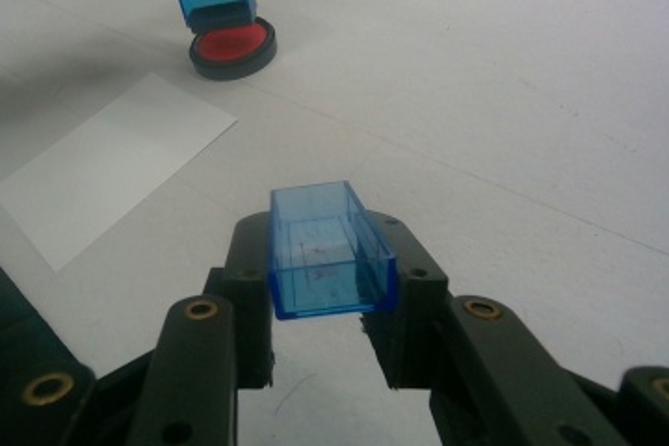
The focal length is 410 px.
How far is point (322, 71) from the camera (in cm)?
29.0
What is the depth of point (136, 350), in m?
0.19
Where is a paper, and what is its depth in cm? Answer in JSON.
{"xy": [78, 186], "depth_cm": 26.8}
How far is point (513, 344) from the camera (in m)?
0.06
